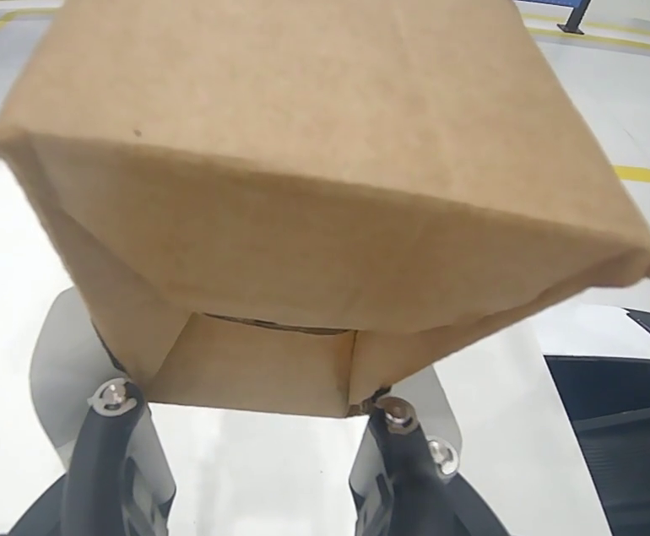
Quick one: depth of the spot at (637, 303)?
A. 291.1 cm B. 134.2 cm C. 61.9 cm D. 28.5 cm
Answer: B.
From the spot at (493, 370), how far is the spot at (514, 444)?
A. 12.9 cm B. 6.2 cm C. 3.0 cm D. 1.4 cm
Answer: B.
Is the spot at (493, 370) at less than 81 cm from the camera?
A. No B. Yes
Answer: B.
